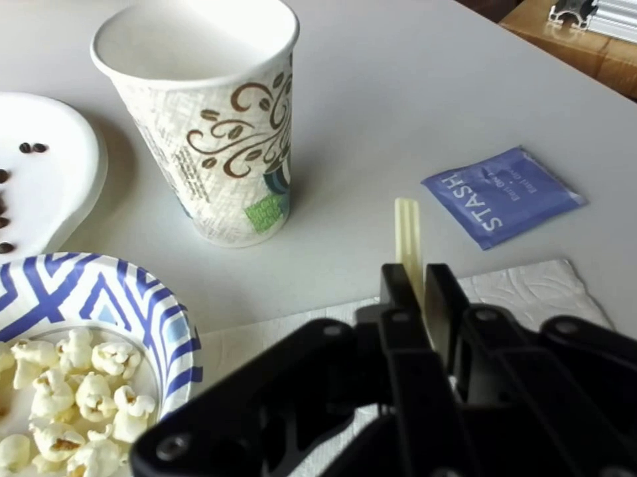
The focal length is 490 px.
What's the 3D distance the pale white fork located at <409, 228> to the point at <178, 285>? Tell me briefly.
Best guess: 14.5 centimeters.
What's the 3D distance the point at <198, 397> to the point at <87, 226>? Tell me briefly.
Best guess: 23.7 centimeters.
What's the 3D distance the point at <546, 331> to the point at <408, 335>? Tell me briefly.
Best guess: 3.4 centimeters.
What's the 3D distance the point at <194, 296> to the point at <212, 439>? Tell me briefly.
Best guess: 18.4 centimeters.
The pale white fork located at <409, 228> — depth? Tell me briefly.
About 17.8 centimeters from the camera.
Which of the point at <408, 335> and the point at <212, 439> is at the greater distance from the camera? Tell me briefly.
The point at <408, 335> sits farther back.
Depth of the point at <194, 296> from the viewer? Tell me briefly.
26.3 centimeters or so.
